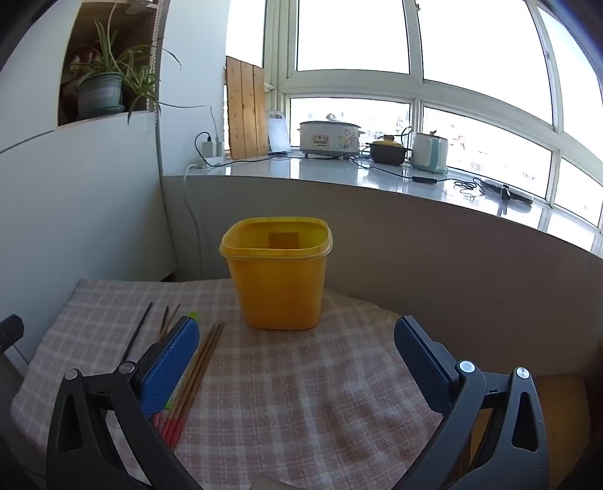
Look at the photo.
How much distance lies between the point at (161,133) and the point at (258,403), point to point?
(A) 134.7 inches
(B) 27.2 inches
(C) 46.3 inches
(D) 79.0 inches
(B) 27.2 inches
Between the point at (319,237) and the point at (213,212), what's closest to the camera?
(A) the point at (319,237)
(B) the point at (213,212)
(A) the point at (319,237)
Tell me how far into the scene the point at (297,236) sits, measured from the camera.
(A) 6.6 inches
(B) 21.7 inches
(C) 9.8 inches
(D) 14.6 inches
(D) 14.6 inches
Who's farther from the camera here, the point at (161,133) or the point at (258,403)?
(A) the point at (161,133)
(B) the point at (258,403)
(A) the point at (161,133)
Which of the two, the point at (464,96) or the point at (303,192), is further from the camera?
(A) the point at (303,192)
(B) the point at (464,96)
(B) the point at (464,96)
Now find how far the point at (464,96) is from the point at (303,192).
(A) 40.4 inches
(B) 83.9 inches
(A) 40.4 inches
